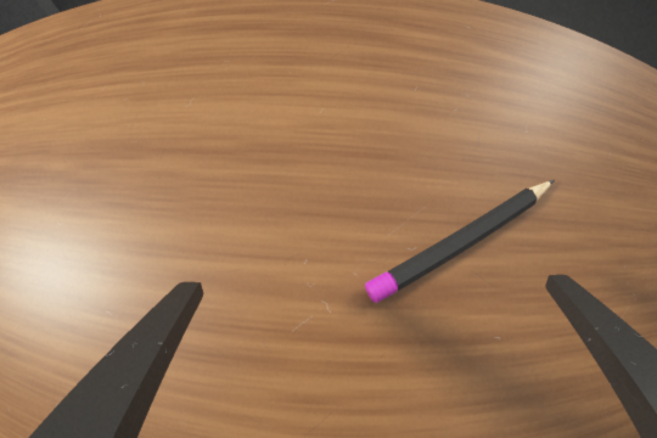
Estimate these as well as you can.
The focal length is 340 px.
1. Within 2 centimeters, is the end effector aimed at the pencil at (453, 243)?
no
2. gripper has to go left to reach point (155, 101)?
yes
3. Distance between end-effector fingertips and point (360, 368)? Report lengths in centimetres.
5.5 centimeters
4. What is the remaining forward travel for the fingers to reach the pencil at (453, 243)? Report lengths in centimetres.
4.3 centimeters
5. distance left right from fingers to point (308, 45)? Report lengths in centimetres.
3.0 centimeters to the left
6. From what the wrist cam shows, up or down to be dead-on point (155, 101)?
up
